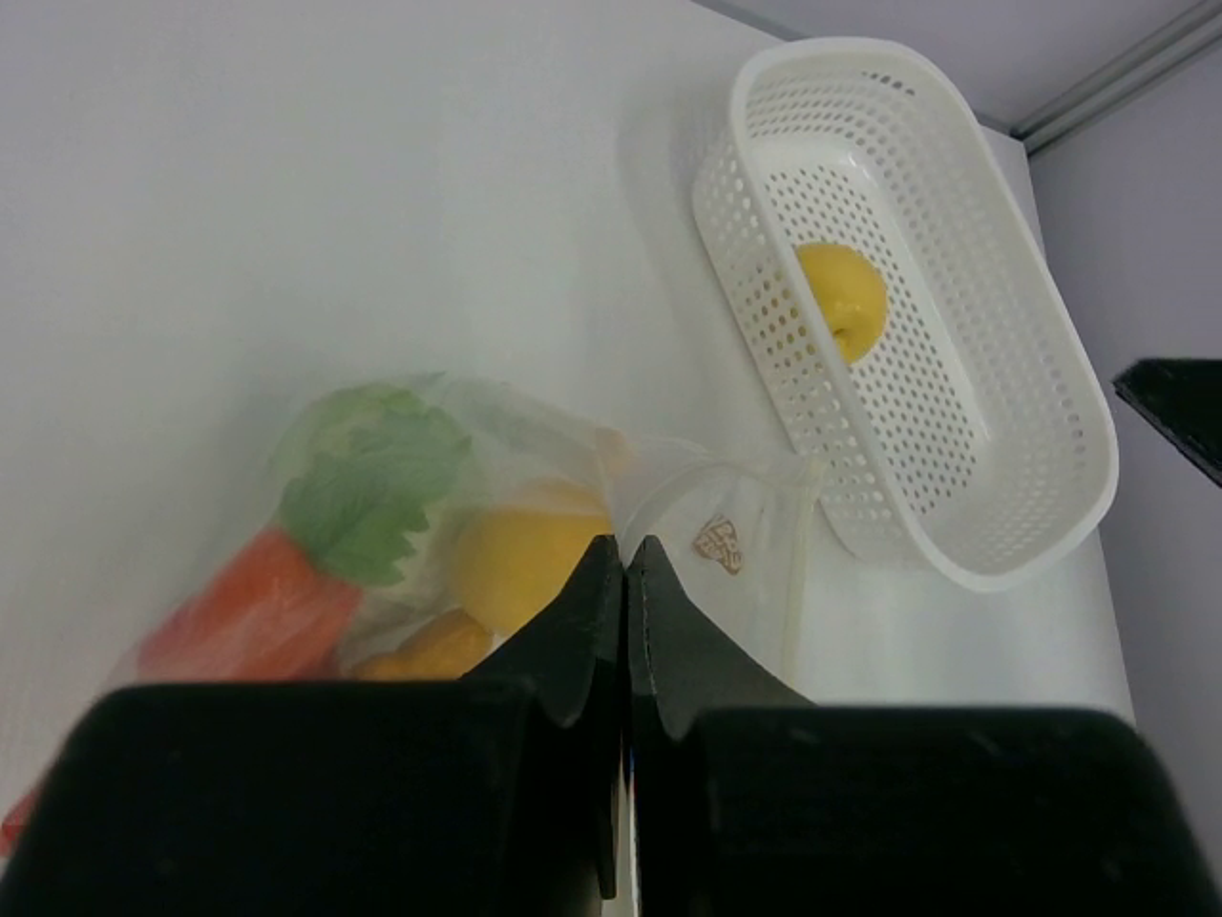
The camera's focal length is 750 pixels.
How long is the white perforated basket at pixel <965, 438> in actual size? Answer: 349 mm
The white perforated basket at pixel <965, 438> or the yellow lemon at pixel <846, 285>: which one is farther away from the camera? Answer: the white perforated basket
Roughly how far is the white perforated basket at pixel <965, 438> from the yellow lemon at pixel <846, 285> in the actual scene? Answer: 198 mm
